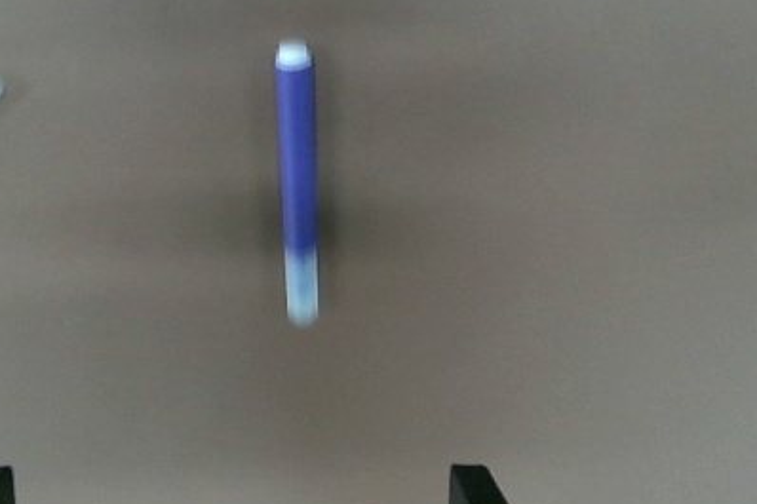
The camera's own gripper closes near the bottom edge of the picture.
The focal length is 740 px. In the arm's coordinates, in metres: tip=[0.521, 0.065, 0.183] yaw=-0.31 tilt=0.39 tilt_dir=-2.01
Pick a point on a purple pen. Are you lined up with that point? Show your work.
Purple pen: at (299, 179)
Where the gripper would land: (276, 155)
Gap right in the picture ~ 0.011 m
Gap up in the picture ~ -0.010 m
Picture right, in the arm's axes = (cos(yaw), sin(yaw)) = (cos(-0.31), sin(-0.31)) = (0.952, -0.305)
Picture up, in the arm's axes = (-sin(yaw), cos(yaw)) = (0.305, 0.952)
Move = gap right * picture right + gap up * picture up = 0.011 * (0.952, -0.305) + (-0.010) * (0.305, 0.952) = (0.007, -0.013) m
Goal = tip + move = (0.521, 0.065) + (0.007, -0.013) = (0.528, 0.052) m
Length of the move = sqrt(0.007**2 + (-0.013)**2) = 0.015 m
Lined up (within 0.02 m)? 0.015 < 0.02, so yes
